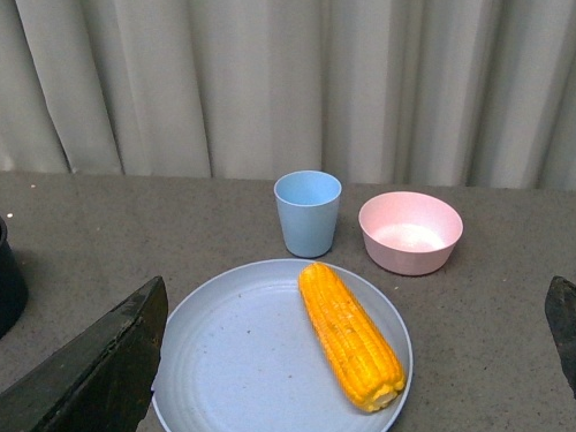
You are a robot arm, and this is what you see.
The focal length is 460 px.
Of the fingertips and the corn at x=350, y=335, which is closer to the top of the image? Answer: the fingertips
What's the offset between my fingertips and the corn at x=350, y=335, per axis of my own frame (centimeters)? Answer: right by 2.5 cm; down by 23.2 cm; forward by 19.4 cm
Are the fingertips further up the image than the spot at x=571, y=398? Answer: yes
